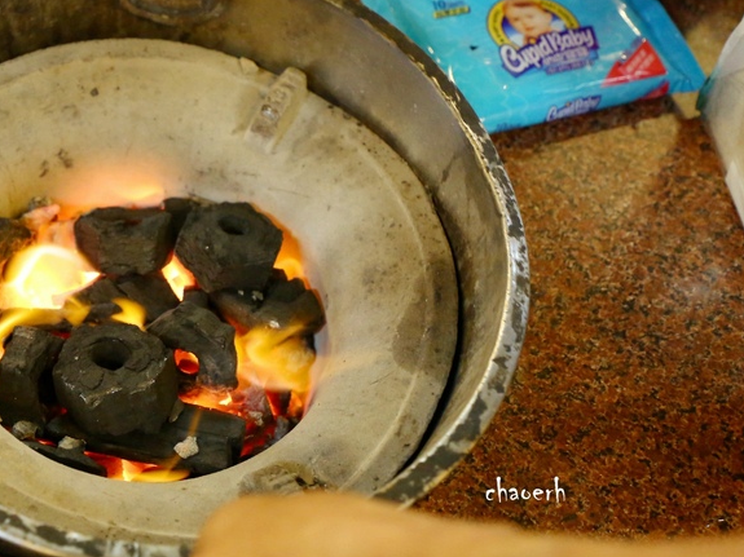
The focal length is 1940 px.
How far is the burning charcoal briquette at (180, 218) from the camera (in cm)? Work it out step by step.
Edges: (175, 197), (175, 241)
Actual size ≈ 2.0 cm
Apparent size = 241 - 197 = 44 px
Distance from the camera = focal length · actual size / apparent size = 1940 · 2.0 / 44 = 88.2 cm
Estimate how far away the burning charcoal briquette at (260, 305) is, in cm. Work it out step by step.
Edges: (211, 298), (321, 303)
Actual size ≈ 4.9 cm
Apparent size = √((321 - 211)² + (303 - 298)²) = 110 px
Distance from the camera = focal length · actual size / apparent size = 1940 · 4.9 / 110 = 86.4 cm
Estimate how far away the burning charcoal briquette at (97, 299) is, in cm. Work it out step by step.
Edges: (84, 321), (125, 294)
Actual size ≈ 2.2 cm
Apparent size = √((125 - 84)² + (321 - 294)²) = 49 px
Distance from the camera = focal length · actual size / apparent size = 1940 · 2.2 / 49 = 87.1 cm
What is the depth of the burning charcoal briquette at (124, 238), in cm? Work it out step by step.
Edges: (74, 238), (175, 238)
Actual size ≈ 4.5 cm
Apparent size = 175 - 74 = 101 px
Distance from the camera = focal length · actual size / apparent size = 1940 · 4.5 / 101 = 86.4 cm
